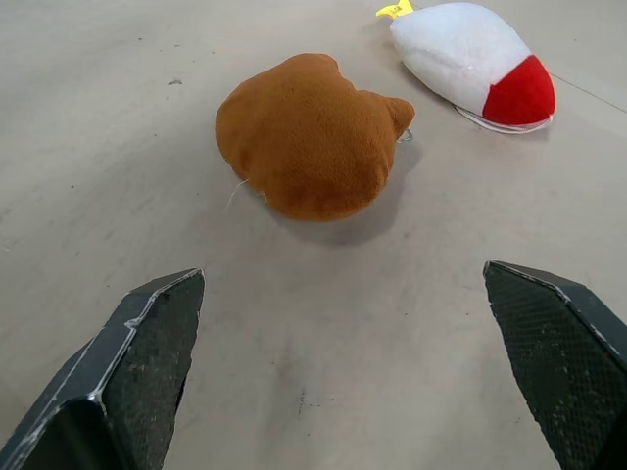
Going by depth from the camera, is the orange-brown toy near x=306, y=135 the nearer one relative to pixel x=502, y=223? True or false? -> true
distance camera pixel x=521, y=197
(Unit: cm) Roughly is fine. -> about 20 centimeters
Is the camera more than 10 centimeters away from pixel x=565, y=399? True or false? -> false
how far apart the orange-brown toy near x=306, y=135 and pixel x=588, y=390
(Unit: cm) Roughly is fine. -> about 13 centimeters
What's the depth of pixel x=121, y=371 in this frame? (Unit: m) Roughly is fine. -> about 0.06 meters
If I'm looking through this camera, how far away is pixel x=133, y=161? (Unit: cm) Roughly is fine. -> about 19 centimeters
